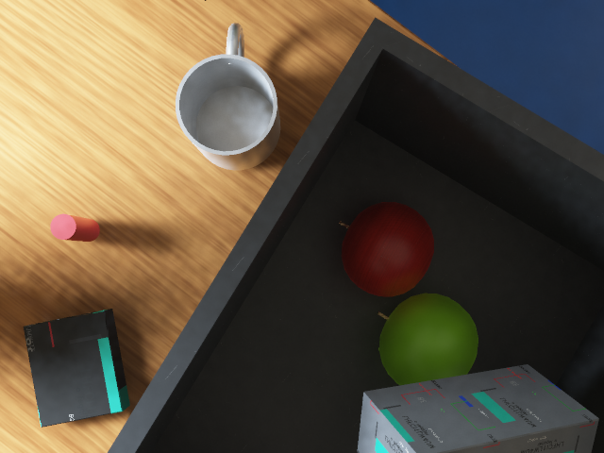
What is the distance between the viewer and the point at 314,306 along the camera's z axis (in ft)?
2.07

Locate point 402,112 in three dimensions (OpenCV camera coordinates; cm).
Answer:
(7.4, -8.4, 52.8)

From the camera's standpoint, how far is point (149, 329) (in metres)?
0.63

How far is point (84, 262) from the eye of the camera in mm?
636

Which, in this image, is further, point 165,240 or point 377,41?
point 165,240

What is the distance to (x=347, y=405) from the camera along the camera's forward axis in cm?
62.7

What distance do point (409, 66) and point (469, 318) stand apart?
23.5 centimetres

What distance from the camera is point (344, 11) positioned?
2.122 ft

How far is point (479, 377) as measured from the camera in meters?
0.50

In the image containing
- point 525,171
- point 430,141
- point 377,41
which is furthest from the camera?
point 430,141

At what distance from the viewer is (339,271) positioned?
0.63 metres

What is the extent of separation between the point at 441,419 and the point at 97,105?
0.41 metres

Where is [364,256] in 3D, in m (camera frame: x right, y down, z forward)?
(0.049, 0.023, 0.562)

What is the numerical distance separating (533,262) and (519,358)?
85 mm

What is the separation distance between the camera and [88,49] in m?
0.65

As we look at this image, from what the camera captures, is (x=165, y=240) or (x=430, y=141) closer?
(x=430, y=141)

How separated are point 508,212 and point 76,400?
40.7 centimetres

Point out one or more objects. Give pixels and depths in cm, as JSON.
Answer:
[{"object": "mug", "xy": [229, 108], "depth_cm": 63.8}]
